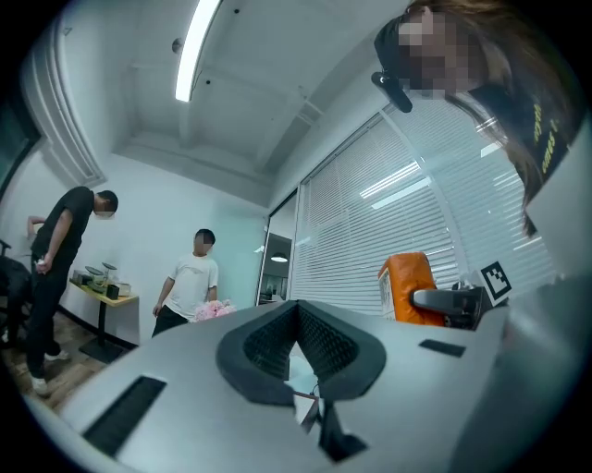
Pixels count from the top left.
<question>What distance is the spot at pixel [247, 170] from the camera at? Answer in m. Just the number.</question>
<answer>2.6</answer>
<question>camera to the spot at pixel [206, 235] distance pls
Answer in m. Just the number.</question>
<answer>1.3</answer>
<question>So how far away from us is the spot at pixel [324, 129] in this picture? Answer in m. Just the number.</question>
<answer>1.5</answer>
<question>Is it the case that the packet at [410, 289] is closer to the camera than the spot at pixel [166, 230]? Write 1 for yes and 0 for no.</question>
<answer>1</answer>
